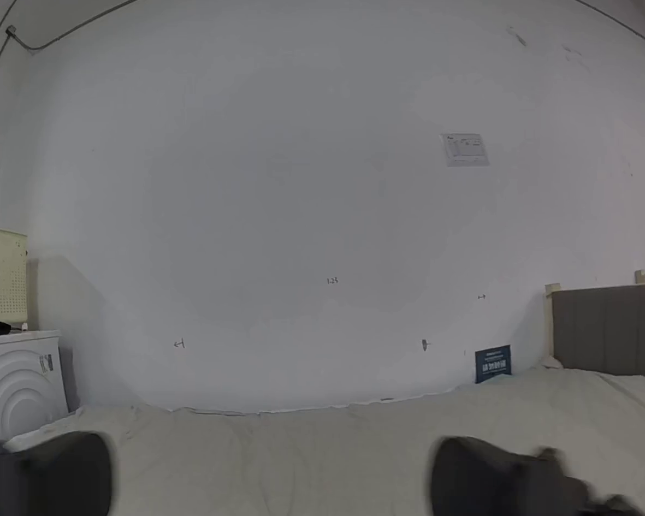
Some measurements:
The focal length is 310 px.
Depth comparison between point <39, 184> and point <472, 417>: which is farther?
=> Point <39, 184>, I'd say.
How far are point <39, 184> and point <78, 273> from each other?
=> Roughly 68.9 cm in a straight line.
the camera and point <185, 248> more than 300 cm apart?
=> no
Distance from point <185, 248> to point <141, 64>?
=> Straight line: 117.8 cm.
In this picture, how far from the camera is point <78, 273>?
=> Looks like 119.7 cm.
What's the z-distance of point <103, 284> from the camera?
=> Close to 118.9 cm.
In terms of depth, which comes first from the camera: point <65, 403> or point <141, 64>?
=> It looks like point <65, 403> is nearer.
